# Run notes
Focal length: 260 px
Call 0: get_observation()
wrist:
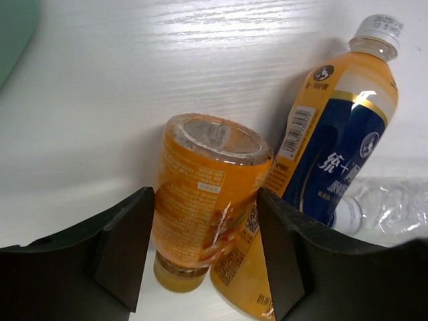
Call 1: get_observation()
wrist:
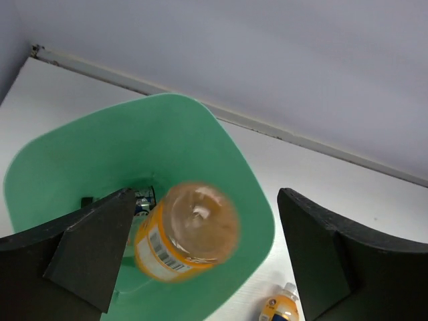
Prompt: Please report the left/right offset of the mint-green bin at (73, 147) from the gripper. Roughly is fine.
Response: 14 centimeters left, more or less.

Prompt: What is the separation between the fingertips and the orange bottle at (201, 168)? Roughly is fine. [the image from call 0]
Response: My estimate: 3 centimeters.

